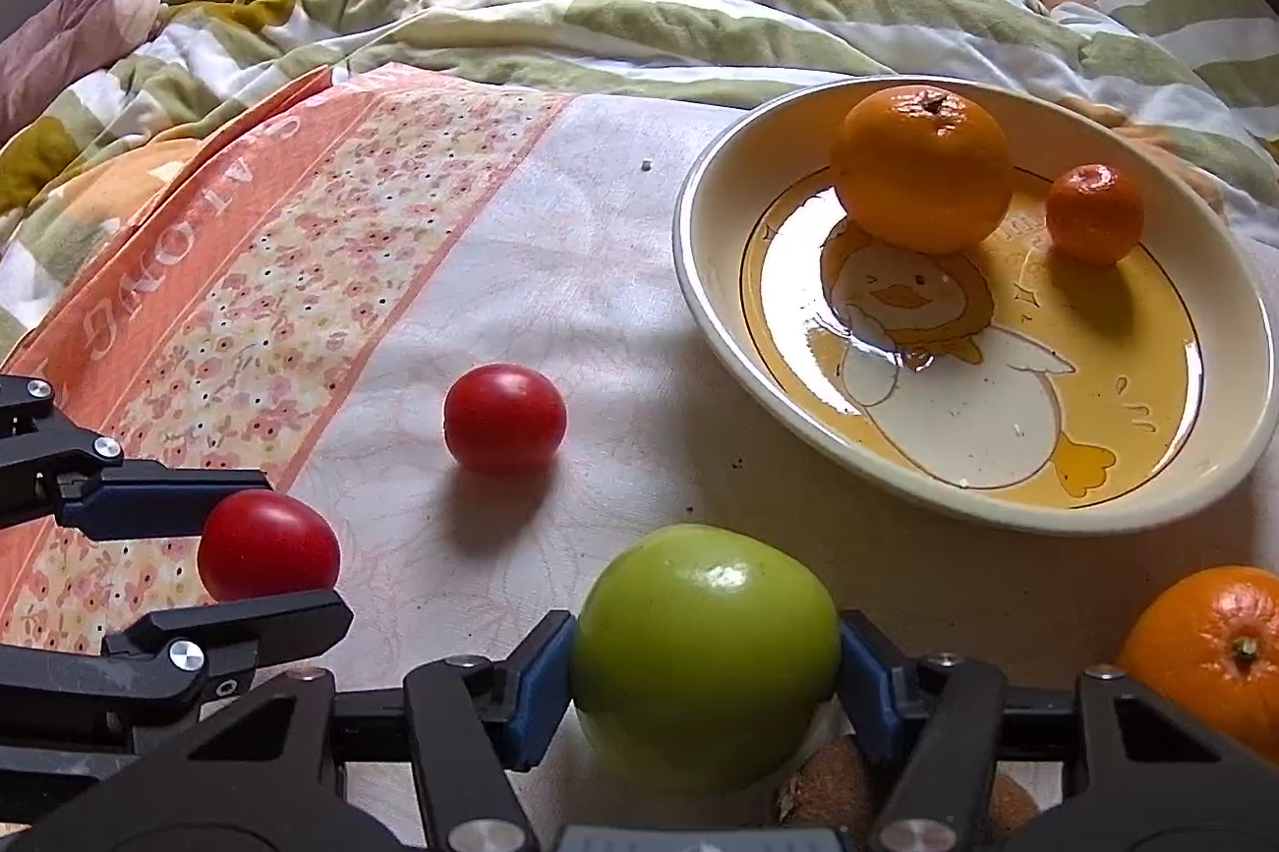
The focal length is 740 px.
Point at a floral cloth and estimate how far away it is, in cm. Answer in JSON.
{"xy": [227, 281], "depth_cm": 26.5}
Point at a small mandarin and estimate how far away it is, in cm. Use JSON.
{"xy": [1095, 211], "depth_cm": 21.7}
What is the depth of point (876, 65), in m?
0.656
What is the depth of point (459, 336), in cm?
23.7
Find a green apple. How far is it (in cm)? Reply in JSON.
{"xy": [704, 653], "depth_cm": 11.4}
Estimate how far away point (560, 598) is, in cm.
18.6
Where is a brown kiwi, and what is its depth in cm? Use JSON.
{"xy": [826, 786], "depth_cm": 11.4}
